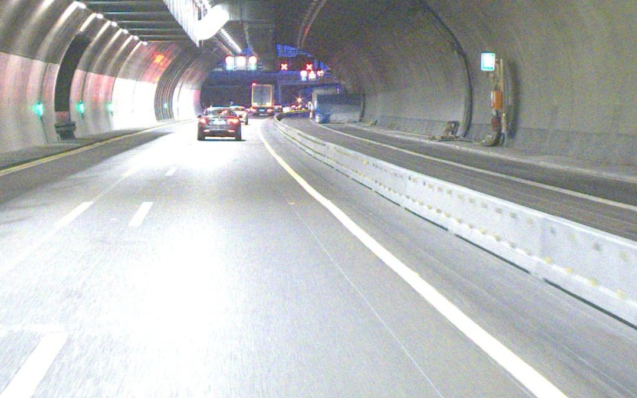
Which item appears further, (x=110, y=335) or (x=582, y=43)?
(x=582, y=43)

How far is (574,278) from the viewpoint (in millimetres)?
16558

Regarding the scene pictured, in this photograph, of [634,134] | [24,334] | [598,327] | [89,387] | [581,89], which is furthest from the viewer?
[581,89]

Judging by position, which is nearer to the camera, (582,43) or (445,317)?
(445,317)

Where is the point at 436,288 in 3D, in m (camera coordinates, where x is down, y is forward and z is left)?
(0.75, 17.04, -0.98)

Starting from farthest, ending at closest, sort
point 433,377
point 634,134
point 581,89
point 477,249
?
point 581,89 > point 634,134 > point 477,249 > point 433,377

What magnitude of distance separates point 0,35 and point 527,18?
66.0ft

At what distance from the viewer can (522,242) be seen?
65.2 feet

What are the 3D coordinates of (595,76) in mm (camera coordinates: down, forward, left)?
(-3476, 57839, -7876)

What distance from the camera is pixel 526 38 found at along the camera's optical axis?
226 ft

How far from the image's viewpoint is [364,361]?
481 inches

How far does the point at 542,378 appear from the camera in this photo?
11495 millimetres

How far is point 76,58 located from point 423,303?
2460 inches

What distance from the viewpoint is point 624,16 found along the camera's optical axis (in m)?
51.2

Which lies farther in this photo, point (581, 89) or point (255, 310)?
point (581, 89)

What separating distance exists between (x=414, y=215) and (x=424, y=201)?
1.01 meters

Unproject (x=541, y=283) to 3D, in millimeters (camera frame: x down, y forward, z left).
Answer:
(732, 17692, -1932)

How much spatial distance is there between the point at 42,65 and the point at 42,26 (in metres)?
4.71

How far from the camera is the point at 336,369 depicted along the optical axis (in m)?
11.8

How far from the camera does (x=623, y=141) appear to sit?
174ft

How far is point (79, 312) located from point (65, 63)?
194ft

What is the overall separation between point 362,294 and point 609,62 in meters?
40.0

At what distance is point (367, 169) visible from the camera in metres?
42.0
